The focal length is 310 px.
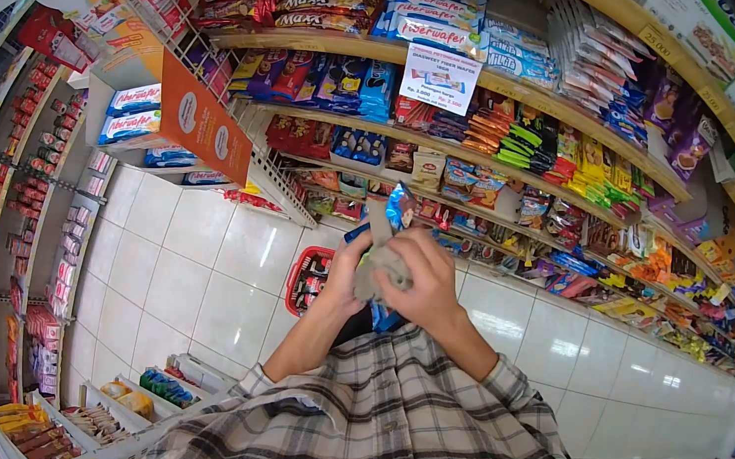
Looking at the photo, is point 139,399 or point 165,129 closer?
point 165,129

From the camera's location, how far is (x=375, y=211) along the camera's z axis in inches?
13.46

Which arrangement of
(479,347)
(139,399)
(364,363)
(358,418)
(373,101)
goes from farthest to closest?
1. (139,399)
2. (373,101)
3. (364,363)
4. (479,347)
5. (358,418)

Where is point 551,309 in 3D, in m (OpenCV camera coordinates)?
(0.879, 0.350, 1.214)

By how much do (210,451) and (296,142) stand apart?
0.70 m

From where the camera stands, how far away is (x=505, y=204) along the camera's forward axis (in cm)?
76.0

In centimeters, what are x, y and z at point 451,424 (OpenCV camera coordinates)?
(8.3, 17.9, 23.5)

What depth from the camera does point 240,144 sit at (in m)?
0.51

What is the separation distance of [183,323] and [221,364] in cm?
30.1

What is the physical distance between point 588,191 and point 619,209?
104 millimetres

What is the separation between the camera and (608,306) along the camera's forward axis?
965mm

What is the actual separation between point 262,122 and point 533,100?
60.4cm

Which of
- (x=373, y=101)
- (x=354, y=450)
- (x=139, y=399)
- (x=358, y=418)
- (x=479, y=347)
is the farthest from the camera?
(x=139, y=399)

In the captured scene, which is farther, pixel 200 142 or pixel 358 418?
pixel 200 142

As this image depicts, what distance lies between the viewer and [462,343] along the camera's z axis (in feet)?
1.11

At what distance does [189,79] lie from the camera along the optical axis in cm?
31.5

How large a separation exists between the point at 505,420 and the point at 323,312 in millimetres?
248

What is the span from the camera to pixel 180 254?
51.98 inches

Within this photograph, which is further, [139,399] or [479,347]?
[139,399]

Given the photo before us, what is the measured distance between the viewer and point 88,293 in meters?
1.17

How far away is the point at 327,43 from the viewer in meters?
0.38

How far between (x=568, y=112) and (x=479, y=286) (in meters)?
1.03

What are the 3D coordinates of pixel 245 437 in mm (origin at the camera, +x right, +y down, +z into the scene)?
(-101, 176, 200)
